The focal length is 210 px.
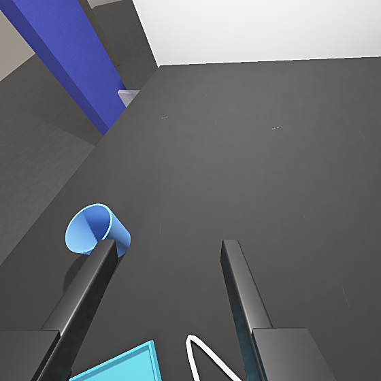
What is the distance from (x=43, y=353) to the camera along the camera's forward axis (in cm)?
7.0

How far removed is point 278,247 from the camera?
297mm

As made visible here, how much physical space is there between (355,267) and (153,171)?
367 mm

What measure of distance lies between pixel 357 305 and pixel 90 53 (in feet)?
4.519

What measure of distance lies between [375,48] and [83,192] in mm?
702

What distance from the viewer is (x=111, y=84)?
1.219 meters

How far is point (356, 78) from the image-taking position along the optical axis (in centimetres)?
43.1

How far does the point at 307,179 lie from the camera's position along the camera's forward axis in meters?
0.340

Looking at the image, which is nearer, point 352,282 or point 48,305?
point 352,282

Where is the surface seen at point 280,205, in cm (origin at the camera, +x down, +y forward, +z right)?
(2.3, 33.0, 14.2)

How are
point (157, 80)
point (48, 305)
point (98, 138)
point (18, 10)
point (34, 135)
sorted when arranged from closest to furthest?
point (48, 305)
point (157, 80)
point (18, 10)
point (98, 138)
point (34, 135)

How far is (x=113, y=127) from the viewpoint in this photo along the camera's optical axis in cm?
57.0

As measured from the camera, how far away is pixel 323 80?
455mm

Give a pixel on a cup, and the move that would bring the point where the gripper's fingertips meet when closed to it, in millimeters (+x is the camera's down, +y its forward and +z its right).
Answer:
(95,229), offset (26, 217, -150)

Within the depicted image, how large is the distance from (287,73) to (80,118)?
211.0 cm

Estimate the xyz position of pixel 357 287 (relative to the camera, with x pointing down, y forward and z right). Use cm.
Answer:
(11.8, 25.0, 20.1)

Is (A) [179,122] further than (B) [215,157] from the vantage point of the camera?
Yes

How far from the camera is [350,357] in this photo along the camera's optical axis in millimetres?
221
